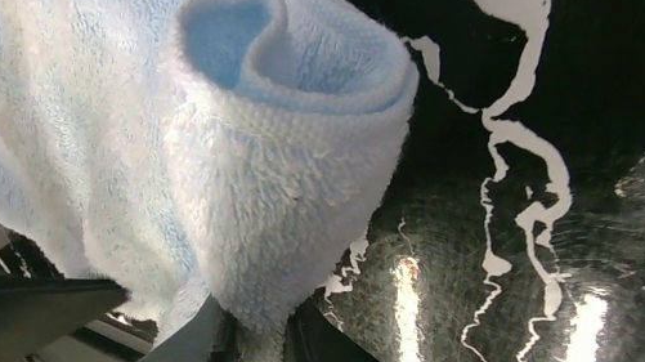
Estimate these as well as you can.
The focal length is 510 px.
Gripper aimed at the plain light blue terry towel located at (134, 86), within 2 centimetres?

no

Robot, how far forward along the approach axis is the plain light blue terry towel located at (134, 86) from your fingertips (centimeters)? A rough figure will do. Digits only.

5

